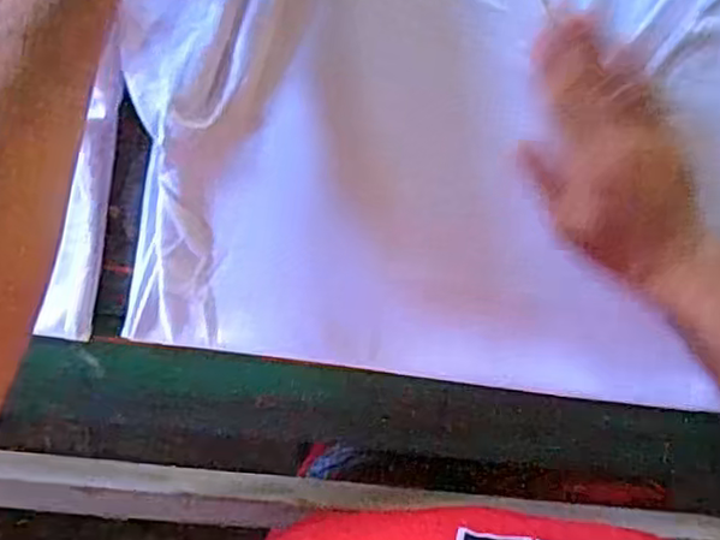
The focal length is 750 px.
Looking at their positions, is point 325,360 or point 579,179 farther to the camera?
point 325,360

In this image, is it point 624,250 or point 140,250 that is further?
point 140,250

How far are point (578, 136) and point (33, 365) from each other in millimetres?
368

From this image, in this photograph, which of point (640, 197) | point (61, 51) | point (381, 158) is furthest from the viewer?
point (381, 158)

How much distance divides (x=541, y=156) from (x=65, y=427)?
0.348m

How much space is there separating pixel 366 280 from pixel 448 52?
16.0 cm

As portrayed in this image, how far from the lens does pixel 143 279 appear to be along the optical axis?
510mm

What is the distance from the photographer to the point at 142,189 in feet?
1.655

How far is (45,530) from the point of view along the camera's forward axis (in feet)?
1.477

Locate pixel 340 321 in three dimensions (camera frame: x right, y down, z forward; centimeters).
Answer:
(-1.1, 3.4, 51.1)

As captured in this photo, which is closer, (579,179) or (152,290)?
(579,179)

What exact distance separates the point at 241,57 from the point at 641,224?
0.271 m

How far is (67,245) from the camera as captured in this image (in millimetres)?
508

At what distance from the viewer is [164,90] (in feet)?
1.566

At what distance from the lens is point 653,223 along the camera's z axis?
0.447 meters

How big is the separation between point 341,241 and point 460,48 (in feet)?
0.486

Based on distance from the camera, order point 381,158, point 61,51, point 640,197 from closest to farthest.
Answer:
1. point 61,51
2. point 640,197
3. point 381,158

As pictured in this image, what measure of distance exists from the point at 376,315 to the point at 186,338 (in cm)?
12.2

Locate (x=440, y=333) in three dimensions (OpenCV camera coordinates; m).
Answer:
(0.056, 0.043, 0.508)

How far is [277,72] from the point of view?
48.7 centimetres

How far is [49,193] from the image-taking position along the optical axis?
397 mm

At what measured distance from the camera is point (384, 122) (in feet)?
1.614

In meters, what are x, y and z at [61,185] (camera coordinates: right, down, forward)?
(-0.145, -0.043, 0.408)
